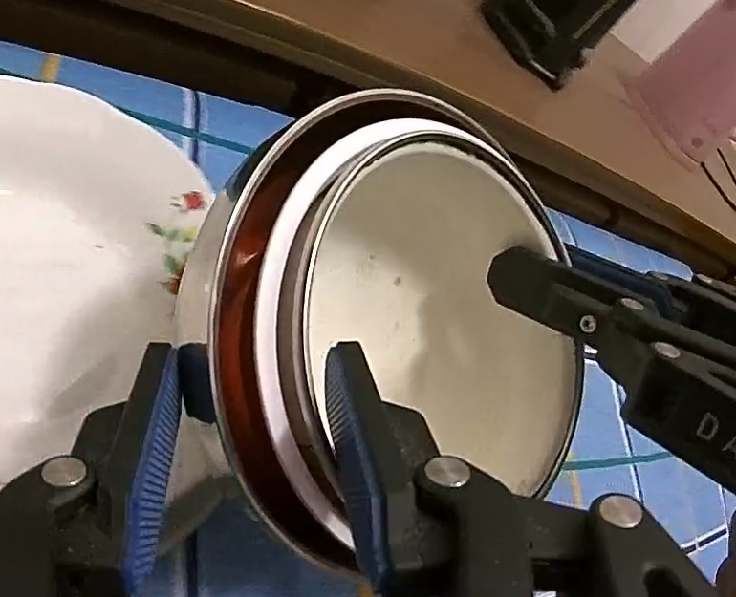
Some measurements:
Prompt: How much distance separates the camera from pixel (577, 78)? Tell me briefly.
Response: About 56.2 cm.

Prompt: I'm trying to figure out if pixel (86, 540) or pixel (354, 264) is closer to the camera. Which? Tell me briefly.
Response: Pixel (86, 540), by the look of it.

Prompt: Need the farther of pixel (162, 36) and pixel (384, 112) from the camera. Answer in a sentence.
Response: Pixel (162, 36) is the more distant one.

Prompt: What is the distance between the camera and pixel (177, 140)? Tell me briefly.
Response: Depth: 27.2 cm.

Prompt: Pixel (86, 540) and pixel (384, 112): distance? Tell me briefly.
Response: Close to 11.8 cm.

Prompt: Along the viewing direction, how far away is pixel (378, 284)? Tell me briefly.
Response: Close to 17.5 cm.

